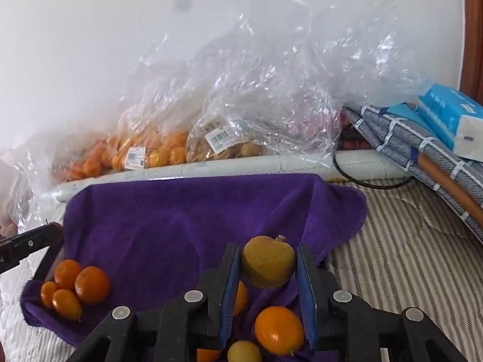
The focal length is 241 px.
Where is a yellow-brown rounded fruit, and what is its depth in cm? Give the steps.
Position in the image: (269, 261)
Endpoints: (268, 236), (268, 289)
Span in the image = 289 - 236 = 53 px
Real span: about 2.6 cm
Depth = focal length * real span / span in the image = 241 * 2.6 / 53 = 11.8 cm
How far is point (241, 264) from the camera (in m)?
0.114
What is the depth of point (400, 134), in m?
0.221
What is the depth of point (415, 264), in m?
0.183
